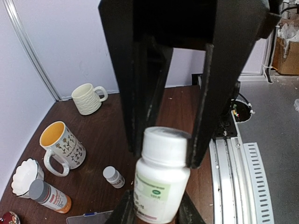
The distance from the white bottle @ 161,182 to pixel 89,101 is 21.0 inches.
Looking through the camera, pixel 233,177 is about 11.9 inches away.
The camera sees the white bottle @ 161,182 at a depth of 2.6 inches.
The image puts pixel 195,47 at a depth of 4.0 inches.
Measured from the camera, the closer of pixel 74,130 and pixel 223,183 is pixel 223,183.
